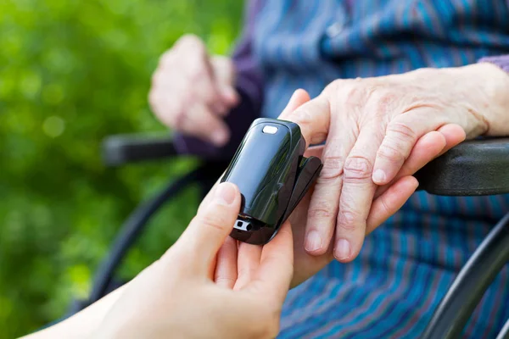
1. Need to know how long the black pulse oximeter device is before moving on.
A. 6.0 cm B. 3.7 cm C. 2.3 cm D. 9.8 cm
A
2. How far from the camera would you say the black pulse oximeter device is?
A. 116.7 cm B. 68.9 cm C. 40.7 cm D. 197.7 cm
C
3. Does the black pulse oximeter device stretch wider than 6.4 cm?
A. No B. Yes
A
